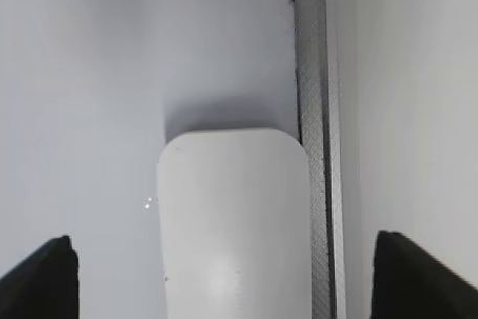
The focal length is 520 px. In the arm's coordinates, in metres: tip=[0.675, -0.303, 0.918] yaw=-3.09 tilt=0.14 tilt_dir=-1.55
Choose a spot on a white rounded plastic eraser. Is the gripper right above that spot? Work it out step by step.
White rounded plastic eraser: pixel (234, 191)
Where the gripper would land: (218, 158)
Error right in the picture: about 0.006 m
Error up in the picture: about -0.013 m
Picture right, in the arm's axes = (cos(yaw), sin(yaw)) = (cos(-3.09), sin(-3.09)) = (-0.999, -0.052)
Picture up, in the arm's axes = (-sin(yaw), cos(yaw)) = (0.052, -0.999)
Move = error right * picture right + error up * picture up = 0.006 * (-0.999, -0.052) + (-0.013) * (0.052, -0.999) = (-0.007, 0.013) m
Goal = tip + move = (0.675, -0.303) + (-0.007, 0.013) = (0.668, -0.290) m
Distance to move = sqrt((-0.007)^2 + 0.013^2) = 0.015 m
Lined up (within 0.02 m)? 0.015 < 0.02, so yes
